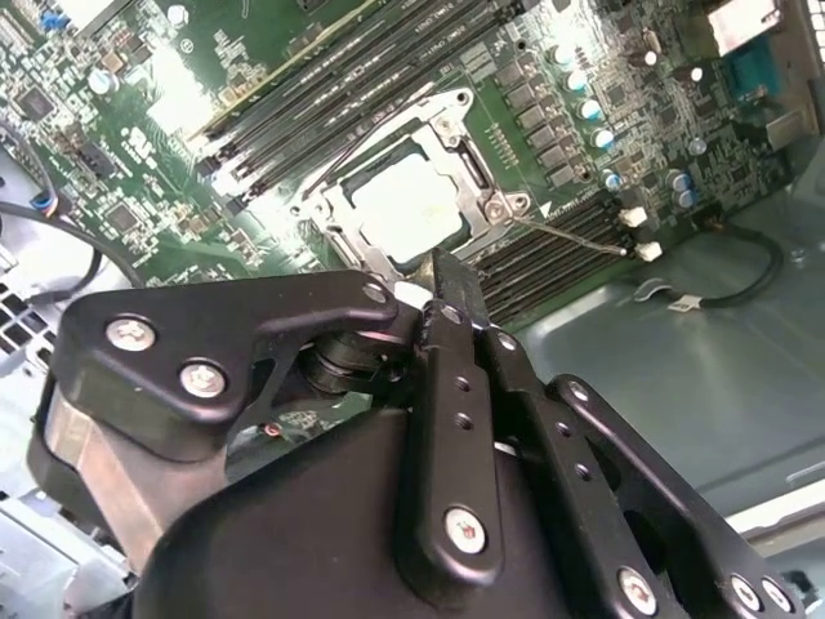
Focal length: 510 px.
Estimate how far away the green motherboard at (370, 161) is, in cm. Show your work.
Real span ≈ 35.3 cm
Endpoints: (47, 161), (784, 161)
Apparent span = 784 − 47 = 737 px
Depth = focal length × real span ÷ apparent span = 510 × 35.3 ÷ 737 = 24.4 cm
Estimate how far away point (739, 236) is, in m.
0.229
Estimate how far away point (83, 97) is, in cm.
22.8
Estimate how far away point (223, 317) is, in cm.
8.2
